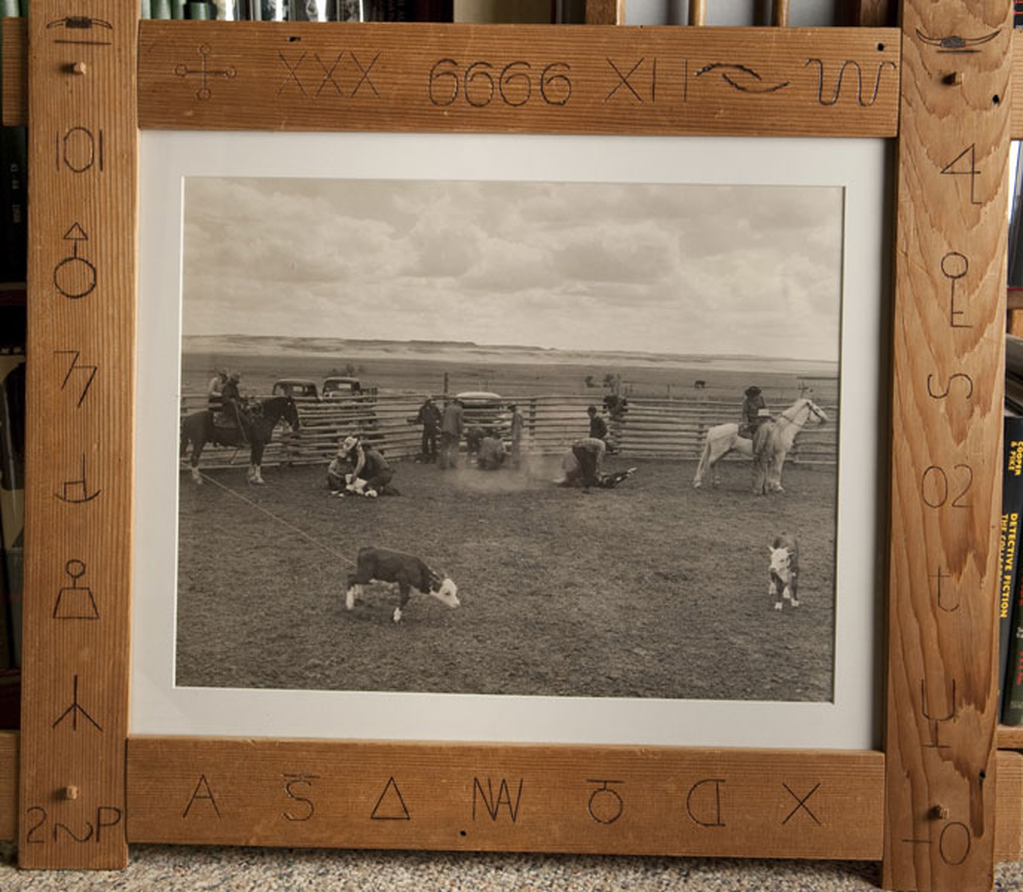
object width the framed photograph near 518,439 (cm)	74
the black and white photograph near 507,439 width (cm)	50
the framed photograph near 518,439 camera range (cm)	86
